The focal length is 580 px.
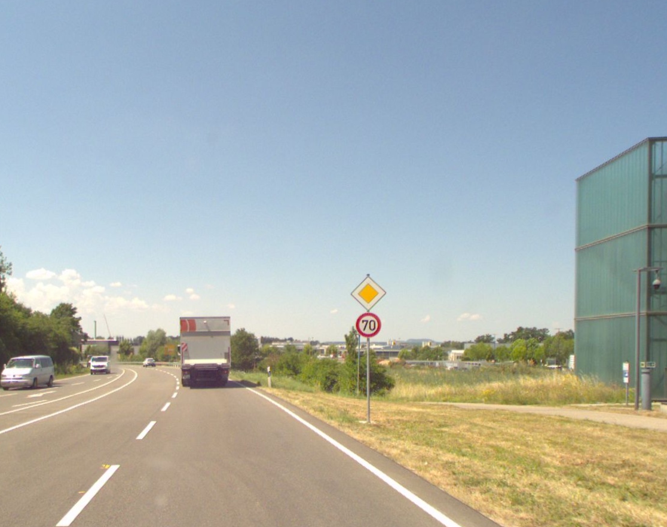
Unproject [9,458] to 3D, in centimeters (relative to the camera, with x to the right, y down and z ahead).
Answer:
(-494, 289, 772)

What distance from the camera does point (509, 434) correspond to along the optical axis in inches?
457

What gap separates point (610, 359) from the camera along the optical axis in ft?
94.8

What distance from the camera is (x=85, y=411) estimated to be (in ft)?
50.2

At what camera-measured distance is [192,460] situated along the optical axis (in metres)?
7.78

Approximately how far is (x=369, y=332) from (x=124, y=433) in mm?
6177

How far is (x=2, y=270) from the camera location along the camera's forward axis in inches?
1407

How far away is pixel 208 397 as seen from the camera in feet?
66.7

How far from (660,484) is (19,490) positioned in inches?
288

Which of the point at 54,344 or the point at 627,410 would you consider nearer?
the point at 627,410

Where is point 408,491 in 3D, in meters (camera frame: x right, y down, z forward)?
(0.76, 2.44, 6.30)

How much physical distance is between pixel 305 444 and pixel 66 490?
441 centimetres

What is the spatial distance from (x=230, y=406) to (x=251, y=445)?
769 cm

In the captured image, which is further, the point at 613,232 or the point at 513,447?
the point at 613,232

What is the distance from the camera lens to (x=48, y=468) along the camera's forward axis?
23.0 feet

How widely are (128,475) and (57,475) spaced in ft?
3.06

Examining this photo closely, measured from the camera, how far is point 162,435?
10319 mm

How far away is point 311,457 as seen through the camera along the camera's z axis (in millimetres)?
8127

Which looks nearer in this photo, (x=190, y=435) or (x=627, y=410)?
(x=190, y=435)

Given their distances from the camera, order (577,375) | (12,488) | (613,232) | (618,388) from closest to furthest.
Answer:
1. (12,488)
2. (618,388)
3. (613,232)
4. (577,375)

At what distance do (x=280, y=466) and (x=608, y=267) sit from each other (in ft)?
83.2

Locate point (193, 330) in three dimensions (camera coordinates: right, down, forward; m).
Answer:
(-7.03, 3.22, 27.58)

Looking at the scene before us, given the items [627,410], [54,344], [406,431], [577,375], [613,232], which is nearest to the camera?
[406,431]
